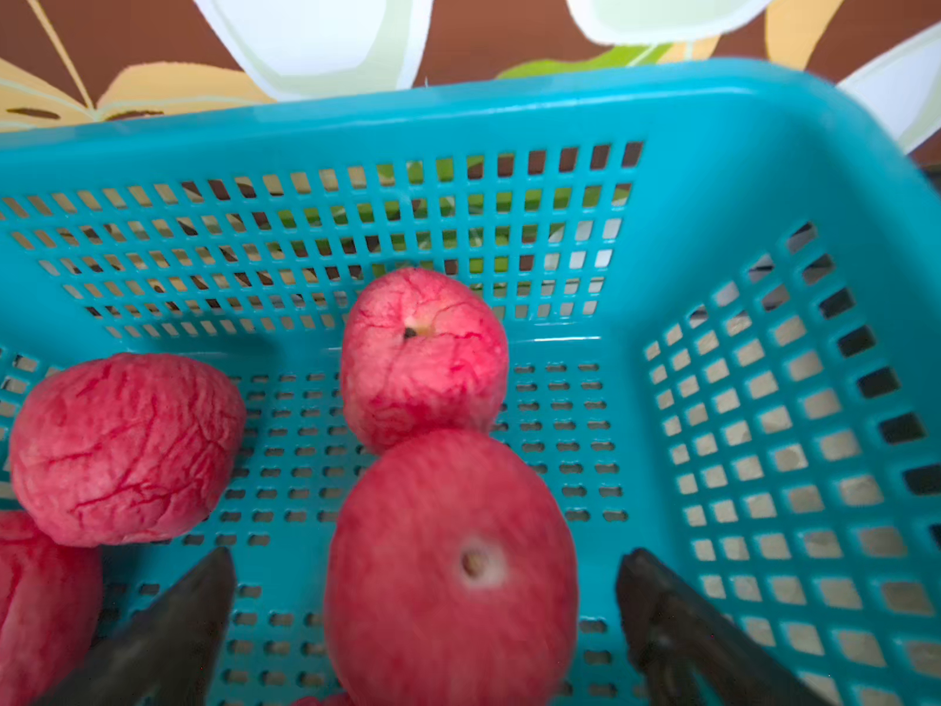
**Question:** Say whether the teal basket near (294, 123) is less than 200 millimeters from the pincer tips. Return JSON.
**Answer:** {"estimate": true}

